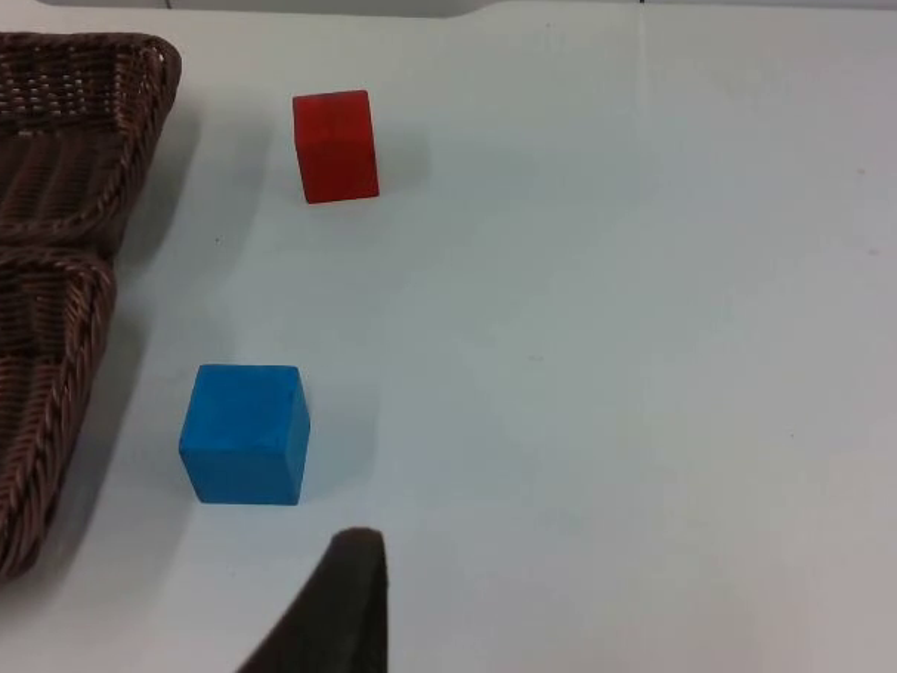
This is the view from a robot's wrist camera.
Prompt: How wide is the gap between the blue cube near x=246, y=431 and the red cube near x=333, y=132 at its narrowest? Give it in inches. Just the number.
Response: 6.8

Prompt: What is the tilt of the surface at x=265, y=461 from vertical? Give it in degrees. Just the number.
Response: 1

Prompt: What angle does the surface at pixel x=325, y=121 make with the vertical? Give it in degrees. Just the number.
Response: 89

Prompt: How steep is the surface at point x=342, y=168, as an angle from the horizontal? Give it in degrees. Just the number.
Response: 88

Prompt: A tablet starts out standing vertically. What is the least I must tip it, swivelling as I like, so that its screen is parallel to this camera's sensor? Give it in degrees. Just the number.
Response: 49

